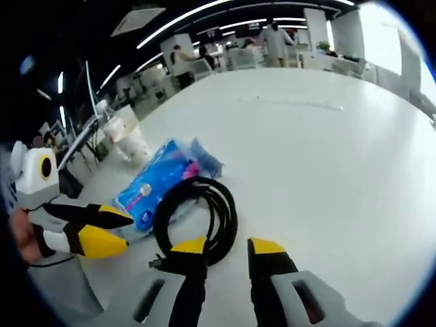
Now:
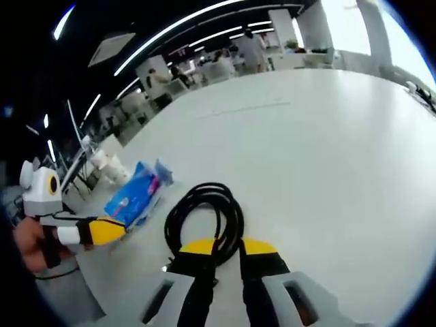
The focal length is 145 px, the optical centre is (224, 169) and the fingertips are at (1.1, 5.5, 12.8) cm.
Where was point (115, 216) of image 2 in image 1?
[131, 207]
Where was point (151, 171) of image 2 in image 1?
[188, 155]
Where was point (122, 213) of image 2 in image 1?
[142, 205]
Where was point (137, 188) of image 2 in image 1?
[165, 173]
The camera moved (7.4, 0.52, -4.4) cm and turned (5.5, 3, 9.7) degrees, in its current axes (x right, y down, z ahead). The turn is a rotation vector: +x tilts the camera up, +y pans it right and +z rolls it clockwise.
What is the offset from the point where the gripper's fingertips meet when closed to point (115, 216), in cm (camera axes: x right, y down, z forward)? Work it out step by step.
Match in image 1: (131, 207)
Lens distortion: too large to triangulate
Depth by eye ≈ 20.4 cm
Right of the camera ≈ -20.6 cm
Down from the camera ≈ 8.8 cm
From the fingertips = (right, down, depth) − fingertips = (-20.6, 8.8, 20.4) − (1.1, 5.5, 12.8) = (-21.7, 3.3, 7.6) cm
Between the fingers? no
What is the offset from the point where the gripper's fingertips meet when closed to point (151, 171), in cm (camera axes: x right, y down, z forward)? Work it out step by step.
Match in image 1: (188, 155)
Lens distortion: too large to triangulate
Depth by eye ≈ 25.1 cm
Right of the camera ≈ -13.9 cm
Down from the camera ≈ 0.4 cm
From the fingertips = (right, down, depth) − fingertips = (-13.9, 0.4, 25.1) − (1.1, 5.5, 12.8) = (-15.0, -5.1, 12.3) cm
Between the fingers? no
